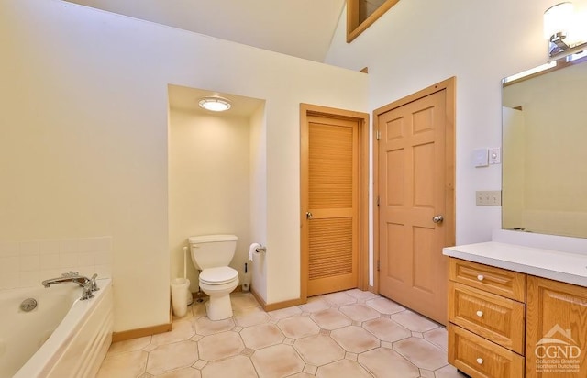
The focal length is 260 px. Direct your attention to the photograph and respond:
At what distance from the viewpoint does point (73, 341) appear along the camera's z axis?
1.27 meters

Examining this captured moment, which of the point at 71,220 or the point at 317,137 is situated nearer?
the point at 71,220

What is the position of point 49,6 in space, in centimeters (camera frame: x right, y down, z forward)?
(-174, -129, 185)

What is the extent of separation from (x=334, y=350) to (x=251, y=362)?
1.93 ft

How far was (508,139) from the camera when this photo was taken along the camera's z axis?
1778 mm

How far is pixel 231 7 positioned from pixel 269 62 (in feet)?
3.91

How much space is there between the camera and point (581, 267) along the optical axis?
1178mm

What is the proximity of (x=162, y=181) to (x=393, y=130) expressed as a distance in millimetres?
2219

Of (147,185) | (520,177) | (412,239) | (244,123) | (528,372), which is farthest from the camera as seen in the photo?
(244,123)

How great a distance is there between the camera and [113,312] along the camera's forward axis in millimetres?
1971

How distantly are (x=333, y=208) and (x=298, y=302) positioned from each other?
104 centimetres

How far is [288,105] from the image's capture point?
258 centimetres

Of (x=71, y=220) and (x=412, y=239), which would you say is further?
(x=412, y=239)

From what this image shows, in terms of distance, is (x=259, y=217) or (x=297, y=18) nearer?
(x=259, y=217)

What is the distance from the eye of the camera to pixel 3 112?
1.75 meters

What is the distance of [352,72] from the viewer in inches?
115

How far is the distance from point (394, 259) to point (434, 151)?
1123 millimetres

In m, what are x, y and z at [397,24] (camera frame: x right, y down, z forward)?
(1.06, -1.67, 2.64)

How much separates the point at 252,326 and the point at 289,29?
3530 mm

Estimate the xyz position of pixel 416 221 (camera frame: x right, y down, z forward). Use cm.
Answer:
(114, 30, 241)

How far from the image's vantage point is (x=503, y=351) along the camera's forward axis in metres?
1.33

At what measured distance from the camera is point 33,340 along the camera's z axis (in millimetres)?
1643

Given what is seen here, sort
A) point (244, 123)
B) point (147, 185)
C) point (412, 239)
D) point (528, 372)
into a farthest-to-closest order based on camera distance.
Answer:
1. point (244, 123)
2. point (412, 239)
3. point (147, 185)
4. point (528, 372)
